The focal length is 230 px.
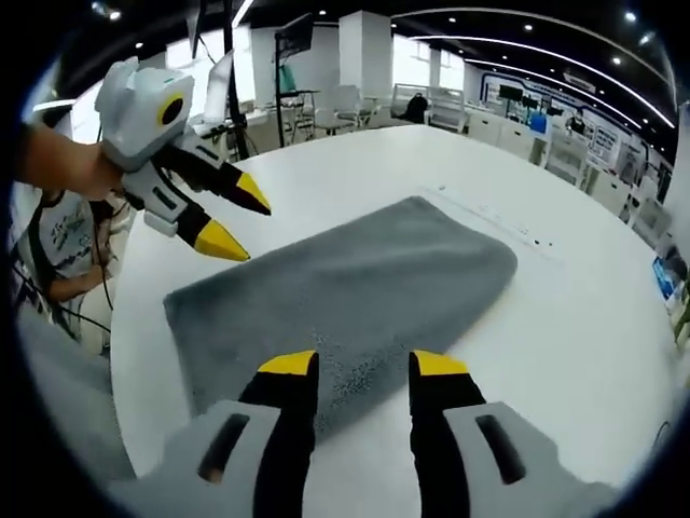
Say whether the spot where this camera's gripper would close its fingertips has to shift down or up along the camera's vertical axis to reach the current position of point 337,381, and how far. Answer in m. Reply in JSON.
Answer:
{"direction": "down", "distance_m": 0.040}

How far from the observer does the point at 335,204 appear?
1.147 feet

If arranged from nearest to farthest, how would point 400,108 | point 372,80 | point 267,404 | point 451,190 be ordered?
1. point 267,404
2. point 451,190
3. point 400,108
4. point 372,80

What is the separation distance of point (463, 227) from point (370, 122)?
347.1 centimetres

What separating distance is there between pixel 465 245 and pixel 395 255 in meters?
0.085

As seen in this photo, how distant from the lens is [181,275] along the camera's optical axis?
0.775ft

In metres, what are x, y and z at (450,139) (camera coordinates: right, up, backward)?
(0.349, 0.423, -0.729)

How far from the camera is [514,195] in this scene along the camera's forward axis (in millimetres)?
394

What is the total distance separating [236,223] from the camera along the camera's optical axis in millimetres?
320

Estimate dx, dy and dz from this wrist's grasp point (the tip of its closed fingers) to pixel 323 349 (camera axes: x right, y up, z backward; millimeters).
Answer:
(-38, -23, -45)

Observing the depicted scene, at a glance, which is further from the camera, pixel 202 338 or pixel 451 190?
pixel 451 190

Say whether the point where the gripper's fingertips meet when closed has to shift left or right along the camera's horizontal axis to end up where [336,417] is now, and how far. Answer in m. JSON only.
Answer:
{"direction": "left", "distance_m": 0.026}

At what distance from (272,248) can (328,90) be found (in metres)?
5.008

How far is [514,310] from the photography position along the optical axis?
0.195 meters

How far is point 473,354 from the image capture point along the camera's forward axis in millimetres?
165

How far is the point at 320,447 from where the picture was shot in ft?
0.377

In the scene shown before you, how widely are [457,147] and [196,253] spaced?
76.9 cm

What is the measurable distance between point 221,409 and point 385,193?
1.214 feet

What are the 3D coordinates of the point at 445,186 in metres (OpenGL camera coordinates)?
(0.172, 0.129, -0.405)

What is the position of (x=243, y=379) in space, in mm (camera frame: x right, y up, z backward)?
(-91, -101, -145)

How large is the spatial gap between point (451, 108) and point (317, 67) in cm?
312.5

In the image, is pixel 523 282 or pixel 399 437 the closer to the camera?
pixel 399 437

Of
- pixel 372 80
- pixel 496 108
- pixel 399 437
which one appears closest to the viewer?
pixel 399 437

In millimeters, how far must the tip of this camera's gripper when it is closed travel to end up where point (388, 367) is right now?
49

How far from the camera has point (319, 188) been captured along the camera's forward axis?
39.5 centimetres

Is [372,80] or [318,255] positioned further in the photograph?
[372,80]

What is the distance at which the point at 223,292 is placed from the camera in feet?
0.704
